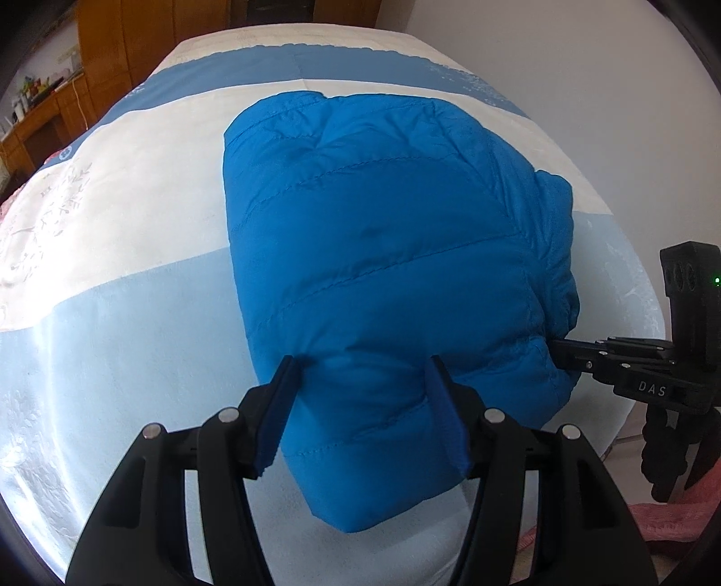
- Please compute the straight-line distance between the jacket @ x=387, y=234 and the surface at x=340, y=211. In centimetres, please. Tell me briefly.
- Just about 2.7 cm.
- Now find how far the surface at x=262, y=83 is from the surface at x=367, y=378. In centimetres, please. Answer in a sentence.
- They're about 46.3 cm apart.
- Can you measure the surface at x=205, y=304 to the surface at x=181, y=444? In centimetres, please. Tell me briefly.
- roughly 13.1 cm
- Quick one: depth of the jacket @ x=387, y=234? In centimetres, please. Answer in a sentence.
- The jacket @ x=387, y=234 sits about 13.6 cm away.
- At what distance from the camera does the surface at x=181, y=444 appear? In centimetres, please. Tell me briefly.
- Roughly 6.3 cm.
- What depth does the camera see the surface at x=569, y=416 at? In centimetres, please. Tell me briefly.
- Roughly 19.1 cm.
